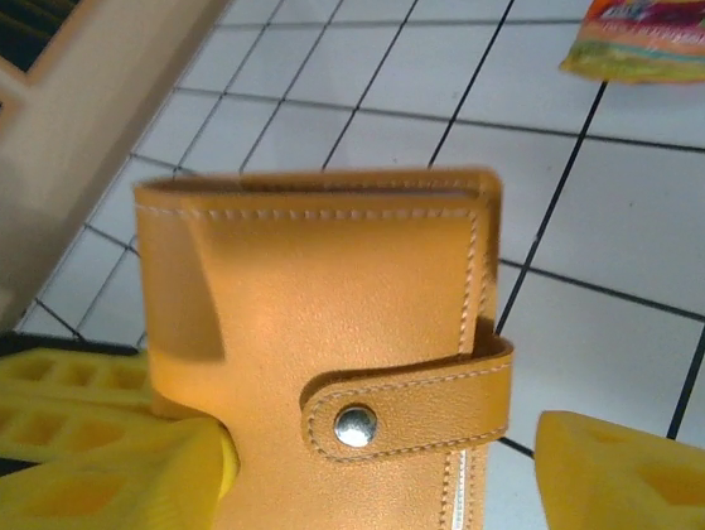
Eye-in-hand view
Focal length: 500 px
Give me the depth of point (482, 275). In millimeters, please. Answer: 103 millimeters
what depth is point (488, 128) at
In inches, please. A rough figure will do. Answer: 14 inches
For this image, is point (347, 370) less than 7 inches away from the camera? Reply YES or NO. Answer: YES
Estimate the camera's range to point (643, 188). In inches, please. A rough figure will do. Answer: 11 inches
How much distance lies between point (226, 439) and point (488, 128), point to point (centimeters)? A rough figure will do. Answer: 32 centimeters
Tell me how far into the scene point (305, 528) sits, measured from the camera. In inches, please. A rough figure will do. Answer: 5 inches
